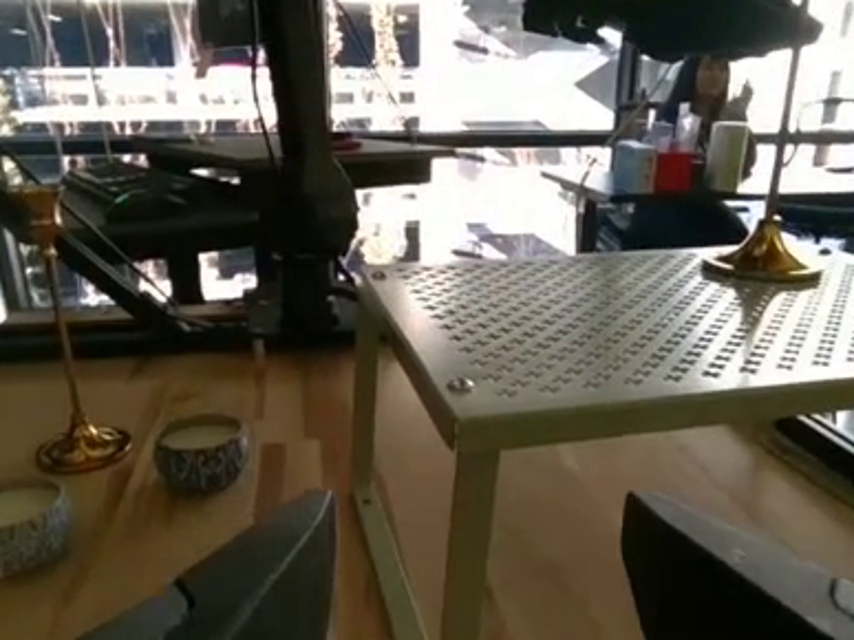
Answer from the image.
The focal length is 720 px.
Looking at the low round cup at (x=201, y=444), how wide is it?
A: 0.10m
B: 0.06m
B
What's the depth to the tall shiny gold candlestick holder at (x=89, y=446)?
A: 0.27m
B: 0.52m
C: 0.14m
B
